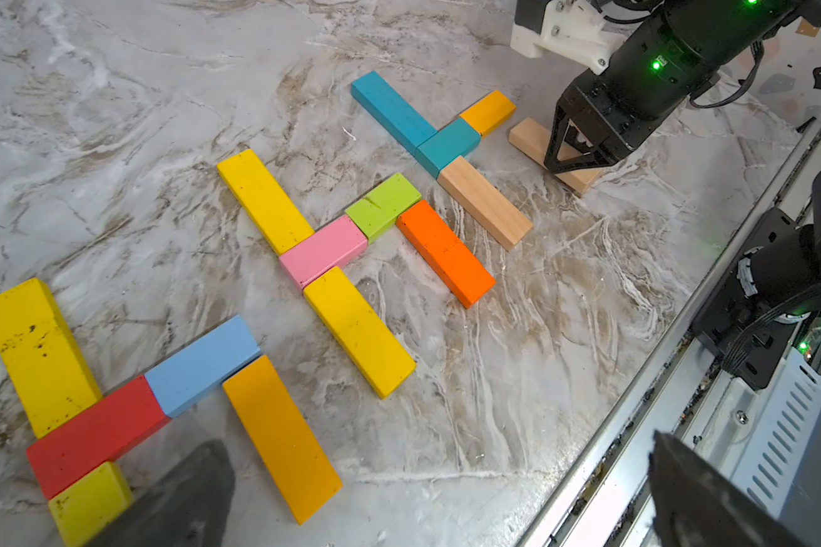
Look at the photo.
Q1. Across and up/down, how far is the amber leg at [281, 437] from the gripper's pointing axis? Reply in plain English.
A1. Aligning the claw with the amber leg at [281, 437] in gripper coordinates takes 9.4 centimeters to the left and 13.4 centimeters down.

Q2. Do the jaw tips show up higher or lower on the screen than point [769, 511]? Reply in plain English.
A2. In the image, the jaw tips appear higher than point [769, 511].

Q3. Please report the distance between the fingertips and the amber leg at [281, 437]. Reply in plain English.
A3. Distance is 19.6 centimeters.

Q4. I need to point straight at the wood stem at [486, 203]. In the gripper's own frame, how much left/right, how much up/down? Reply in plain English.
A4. The alignment correction needed for the wood stem at [486, 203] in the gripper frame is 4.1 centimeters to the right and 6.6 centimeters down.

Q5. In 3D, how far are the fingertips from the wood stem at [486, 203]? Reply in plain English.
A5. roughly 28.3 centimeters

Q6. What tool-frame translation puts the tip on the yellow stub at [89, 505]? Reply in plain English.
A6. Move the gripper 18.3 centimeters to the left, 13.5 centimeters down and 7.1 centimeters forward.

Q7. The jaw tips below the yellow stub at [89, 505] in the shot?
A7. No.

